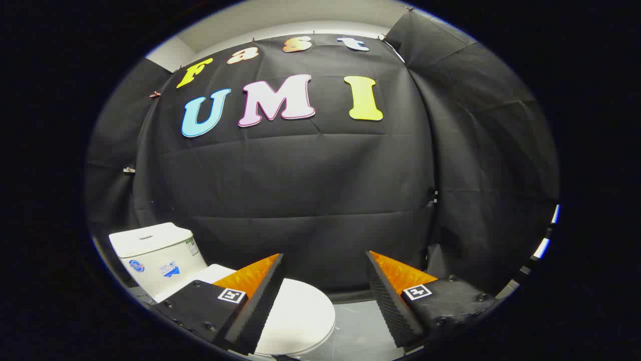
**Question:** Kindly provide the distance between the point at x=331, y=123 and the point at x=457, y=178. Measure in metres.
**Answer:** 0.638

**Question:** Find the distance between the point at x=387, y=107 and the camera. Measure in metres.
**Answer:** 0.677

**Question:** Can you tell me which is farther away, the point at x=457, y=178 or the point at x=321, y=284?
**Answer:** point at x=321, y=284

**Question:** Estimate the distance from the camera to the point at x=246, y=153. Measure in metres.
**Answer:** 0.648

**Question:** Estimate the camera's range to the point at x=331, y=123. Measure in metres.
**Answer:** 0.668

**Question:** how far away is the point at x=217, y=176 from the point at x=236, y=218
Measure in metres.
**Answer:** 0.235

